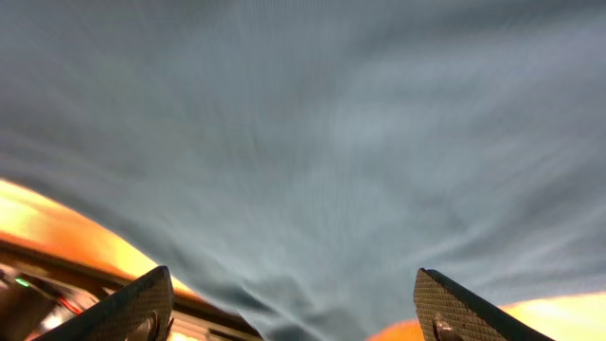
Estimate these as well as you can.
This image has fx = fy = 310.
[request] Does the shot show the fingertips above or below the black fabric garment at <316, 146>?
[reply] below
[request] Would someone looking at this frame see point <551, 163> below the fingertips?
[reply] no
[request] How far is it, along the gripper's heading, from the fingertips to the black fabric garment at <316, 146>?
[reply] 3.0 inches
